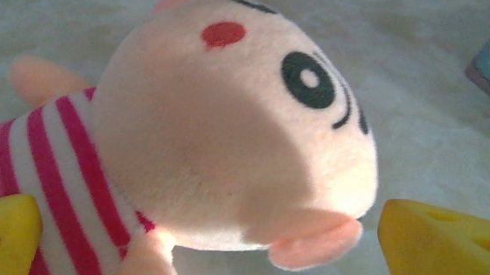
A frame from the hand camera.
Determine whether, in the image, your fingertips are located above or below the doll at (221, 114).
below
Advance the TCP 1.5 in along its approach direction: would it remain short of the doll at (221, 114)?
no
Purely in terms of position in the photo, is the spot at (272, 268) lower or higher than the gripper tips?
lower
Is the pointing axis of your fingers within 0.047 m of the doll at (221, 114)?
yes
